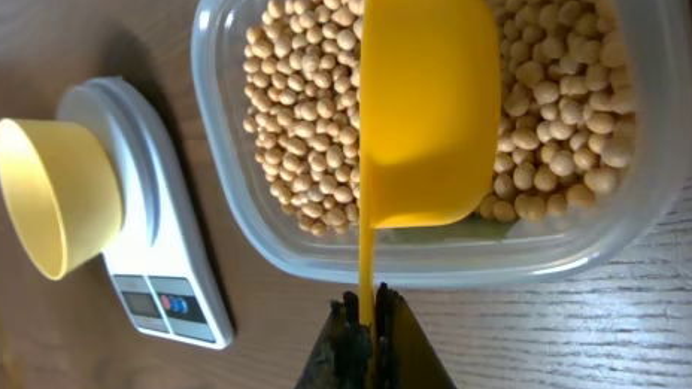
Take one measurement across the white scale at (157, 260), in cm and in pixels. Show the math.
Physical span ≈ 21.9 cm
Edge pixels: (97, 77), (184, 342)
Apparent span = √((184 - 97)² + (342 - 77)²) = 279 px
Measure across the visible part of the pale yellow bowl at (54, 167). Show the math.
Physical span ≈ 10.1 cm
Edge pixels: (38, 122), (84, 262)
Apparent span = √((84 - 38)² + (262 - 122)²) = 147 px
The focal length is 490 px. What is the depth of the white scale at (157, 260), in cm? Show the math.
Distance from the camera = focal length · physical span / apparent span = 490 · 21.9 / 279 = 38.5 cm
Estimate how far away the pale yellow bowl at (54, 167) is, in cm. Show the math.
Distance from the camera = focal length · physical span / apparent span = 490 · 10.1 / 147 = 33.7 cm
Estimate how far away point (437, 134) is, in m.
0.10
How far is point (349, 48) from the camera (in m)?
0.17
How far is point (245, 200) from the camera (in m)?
0.20
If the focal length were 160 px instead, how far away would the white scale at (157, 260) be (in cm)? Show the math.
Distance from the camera = focal length · physical span / apparent span = 160 · 21.9 / 279 = 12.6 cm
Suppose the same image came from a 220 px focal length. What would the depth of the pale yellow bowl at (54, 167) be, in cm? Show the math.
Distance from the camera = focal length · physical span / apparent span = 220 · 10.1 / 147 = 15.1 cm
